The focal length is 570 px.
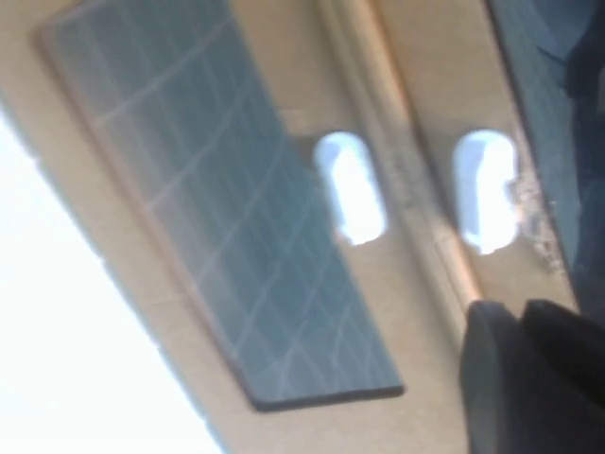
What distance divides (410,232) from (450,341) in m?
0.047

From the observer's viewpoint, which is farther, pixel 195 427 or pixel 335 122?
pixel 195 427

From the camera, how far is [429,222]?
0.627ft

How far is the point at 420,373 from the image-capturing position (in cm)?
21.6

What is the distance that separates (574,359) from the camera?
3.77 inches

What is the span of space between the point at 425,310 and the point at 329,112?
0.080 meters

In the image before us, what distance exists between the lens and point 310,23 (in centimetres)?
17.1

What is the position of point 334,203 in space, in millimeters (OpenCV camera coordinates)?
(13, -10, 196)

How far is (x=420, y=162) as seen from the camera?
18.3cm

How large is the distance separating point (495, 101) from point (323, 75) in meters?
0.052

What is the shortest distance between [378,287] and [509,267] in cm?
4.5

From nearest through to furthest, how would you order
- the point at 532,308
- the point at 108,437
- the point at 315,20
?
the point at 532,308, the point at 315,20, the point at 108,437

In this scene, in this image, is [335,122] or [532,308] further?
[335,122]

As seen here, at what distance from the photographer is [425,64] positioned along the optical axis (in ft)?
0.552

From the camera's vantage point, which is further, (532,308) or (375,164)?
(375,164)

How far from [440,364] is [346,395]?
4.4 centimetres

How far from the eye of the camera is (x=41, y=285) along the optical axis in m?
0.226

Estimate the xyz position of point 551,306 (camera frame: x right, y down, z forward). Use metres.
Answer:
(0.049, 0.014, 0.110)

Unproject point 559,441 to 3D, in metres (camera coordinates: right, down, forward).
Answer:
(0.031, 0.024, 0.067)

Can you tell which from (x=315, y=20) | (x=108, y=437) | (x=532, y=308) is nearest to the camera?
(x=532, y=308)

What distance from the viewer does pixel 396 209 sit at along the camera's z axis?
0.192 metres

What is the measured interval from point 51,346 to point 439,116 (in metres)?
0.167

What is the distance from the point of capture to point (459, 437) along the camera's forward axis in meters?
0.221
